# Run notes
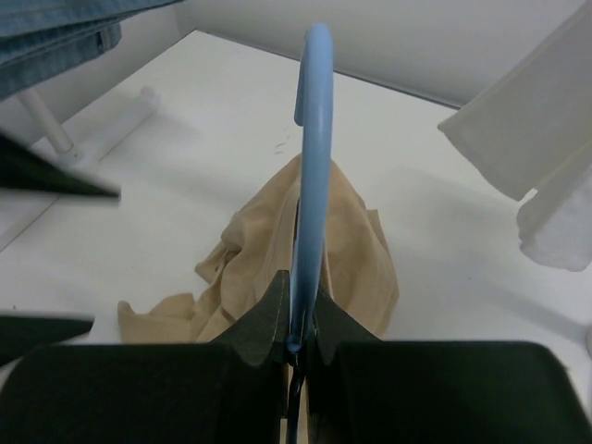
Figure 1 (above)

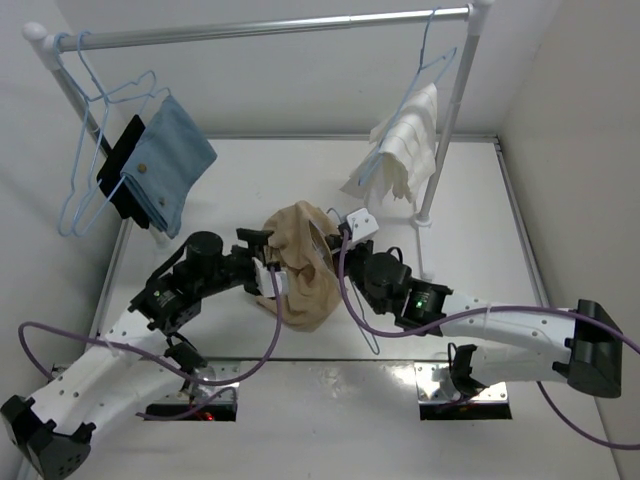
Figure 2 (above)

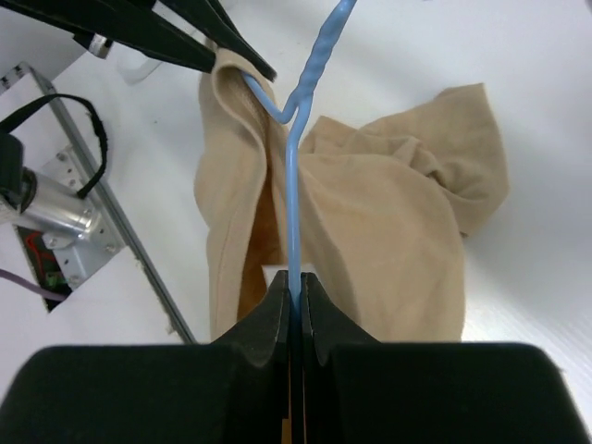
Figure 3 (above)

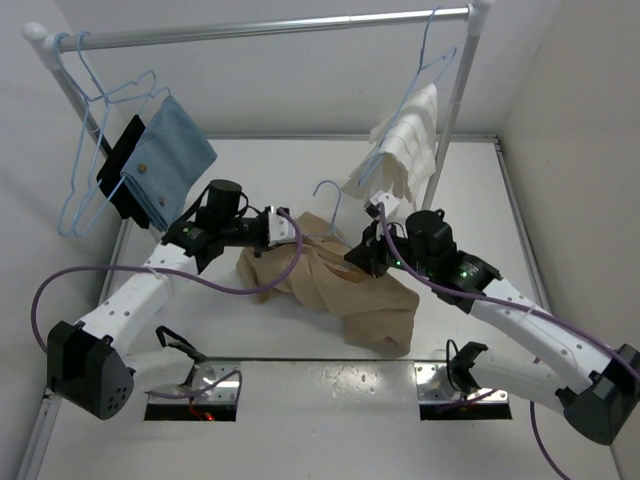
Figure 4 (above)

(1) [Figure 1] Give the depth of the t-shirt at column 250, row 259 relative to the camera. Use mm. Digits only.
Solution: 320
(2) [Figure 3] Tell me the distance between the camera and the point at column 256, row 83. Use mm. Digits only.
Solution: 185
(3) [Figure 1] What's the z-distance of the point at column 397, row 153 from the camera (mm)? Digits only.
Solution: 552
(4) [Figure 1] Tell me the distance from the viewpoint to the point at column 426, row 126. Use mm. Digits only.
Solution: 587
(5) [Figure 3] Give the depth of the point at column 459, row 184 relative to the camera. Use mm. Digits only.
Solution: 340
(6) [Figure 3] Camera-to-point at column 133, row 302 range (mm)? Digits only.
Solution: 421
